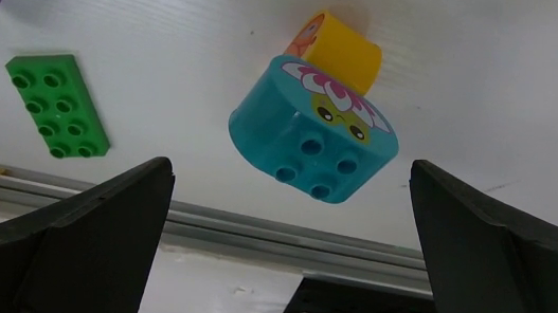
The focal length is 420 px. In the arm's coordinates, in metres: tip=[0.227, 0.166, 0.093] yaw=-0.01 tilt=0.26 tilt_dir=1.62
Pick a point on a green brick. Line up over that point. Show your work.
Green brick: pixel (50, 86)
Going straight down, the gripper lands at: (289, 165)
Offset right in the picture ≈ -0.126 m
Offset up in the picture ≈ -0.007 m (as if seen from straight overhead; perspective puts the point's pixel above the landing spot)
Picture right, in the arm's axes = (cos(yaw), sin(yaw)) = (cos(-0.01), sin(-0.01)) = (1.000, -0.010)
Picture up, in the arm's axes = (-sin(yaw), cos(yaw)) = (0.010, 1.000)
Move = offset right * picture right + offset up * picture up = -0.126 * (1.000, -0.010) + (-0.007) * (0.010, 1.000) = (-0.126, -0.006) m
Goal = tip + move = (0.227, 0.166) + (-0.126, -0.006) = (0.101, 0.160) m
Distance to move = sqrt((-0.126)^2 + (-0.006)^2) = 0.126 m
Lined up to begin with (within 0.02 m)? 0.126 >= 0.02, so no
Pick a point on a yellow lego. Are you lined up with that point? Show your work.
Yellow lego: pixel (328, 43)
Going straight down, the gripper lands at: (289, 165)
Offset right in the picture ≈ 0.015 m
Offset up in the picture ≈ 0.025 m
Picture right, in the arm's axes = (cos(yaw), sin(yaw)) = (cos(-0.01), sin(-0.01)) = (1.000, -0.010)
Picture up, in the arm's axes = (-sin(yaw), cos(yaw)) = (0.010, 1.000)
Move = offset right * picture right + offset up * picture up = 0.015 * (1.000, -0.010) + 0.025 * (0.010, 1.000) = (0.015, 0.025) m
Goal = tip + move = (0.227, 0.166) + (0.015, 0.025) = (0.242, 0.191) m
Distance to move = sqrt(0.015^2 + 0.025^2) = 0.029 m
Lined up (within 0.02 m)? 0.029 >= 0.02, so no
